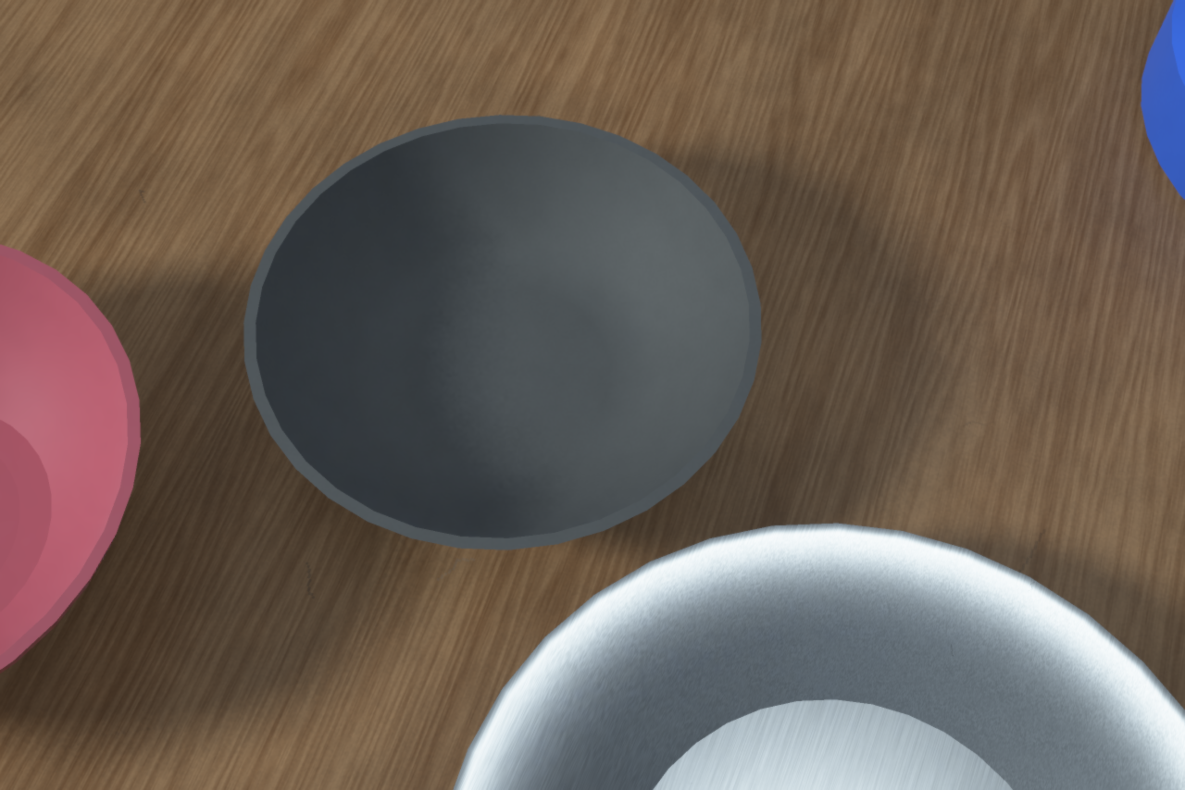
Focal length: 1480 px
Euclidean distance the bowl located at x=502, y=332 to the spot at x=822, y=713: 5in
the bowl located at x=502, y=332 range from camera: 16in
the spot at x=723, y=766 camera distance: 14in
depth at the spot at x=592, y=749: 13in
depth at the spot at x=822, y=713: 14in
